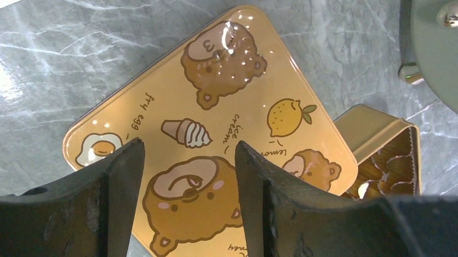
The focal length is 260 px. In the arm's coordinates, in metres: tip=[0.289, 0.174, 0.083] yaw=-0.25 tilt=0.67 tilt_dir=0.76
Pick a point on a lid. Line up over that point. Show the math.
Lid: pixel (224, 93)
Spot straight below the gripper: (166, 116)
Gap right in the picture ≈ 0.043 m
Gap up in the picture ≈ 0.016 m
Picture right, in the arm's axes = (cos(yaw), sin(yaw)) = (cos(-0.25), sin(-0.25)) = (0.969, -0.247)
Picture up, in the arm's axes = (-sin(yaw), cos(yaw)) = (0.247, 0.969)
Move = gap right × picture right + gap up × picture up = 0.043 × (0.969, -0.247) + 0.016 × (0.247, 0.969) = (0.046, 0.005) m
Target = tip + move = (0.289, 0.174) + (0.046, 0.005) = (0.335, 0.179) m
Length of the move = √(0.046² + 0.005²) = 0.046 m
Lined up to begin with (within 0.02 m)? 0.046 ≥ 0.02, so no
